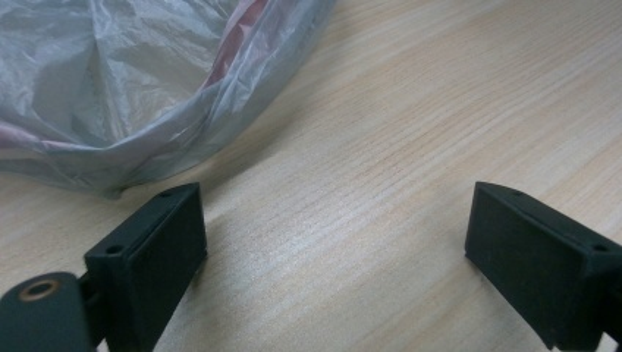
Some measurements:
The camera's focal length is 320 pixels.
Where along the depth axis is point (439,327), counting from the camera? Reply in plain English.

It's 9.4 cm away.

is point (578,203) further away than 20 cm from cam

no

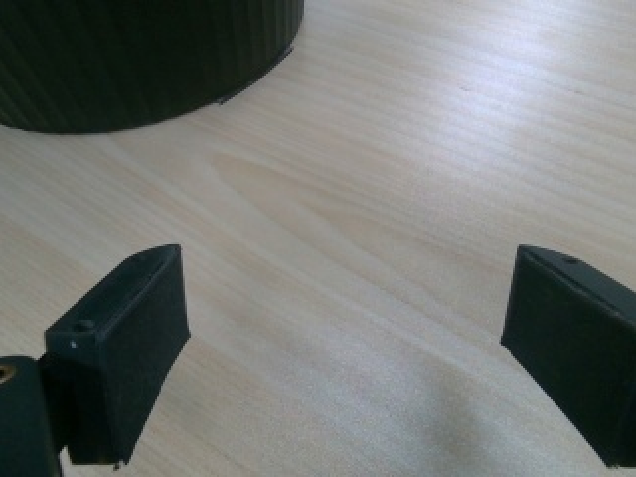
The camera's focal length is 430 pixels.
Where along the depth axis is point (307,22), counting from the camera? Reply in plain English.

It's 23.0 cm away.

is point (460,418) further away than 30 cm from cam

no

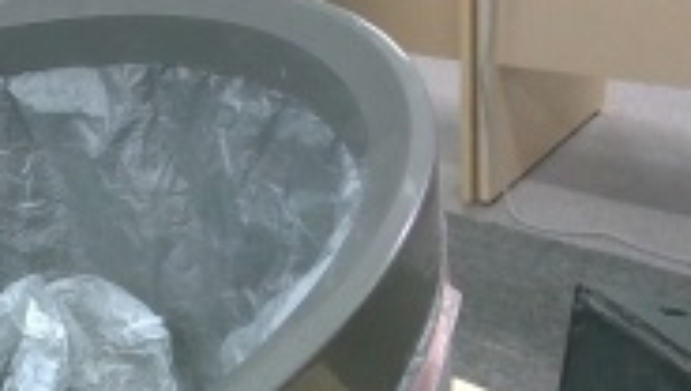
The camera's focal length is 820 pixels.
Where along the depth axis is point (242,310), counting from the camera? Reply in plain English.

It's 24.5 cm away.

is point (505,265) further away than 240 cm from cam

no

